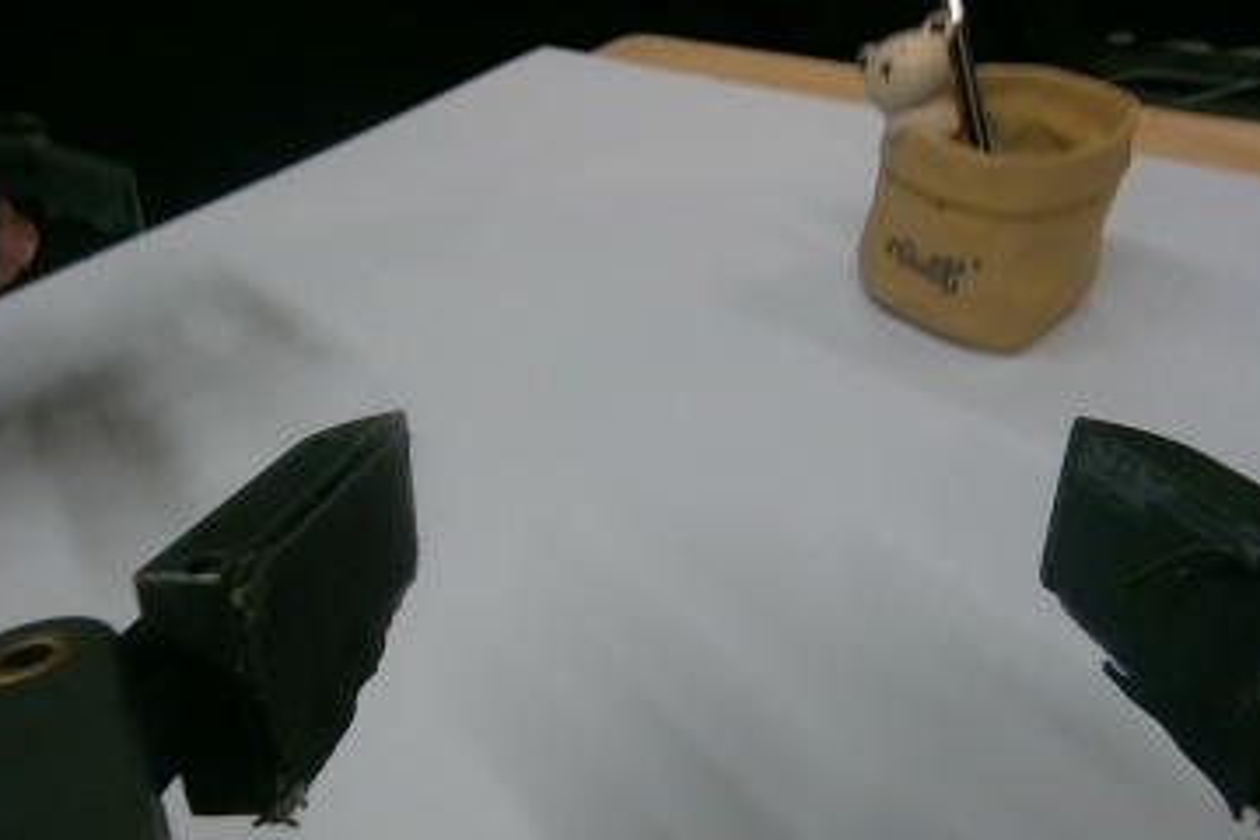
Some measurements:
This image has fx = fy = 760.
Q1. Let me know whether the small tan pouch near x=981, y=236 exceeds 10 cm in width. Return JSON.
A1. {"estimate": false}

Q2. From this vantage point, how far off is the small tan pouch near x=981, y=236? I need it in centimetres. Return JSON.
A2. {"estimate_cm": 24.9}

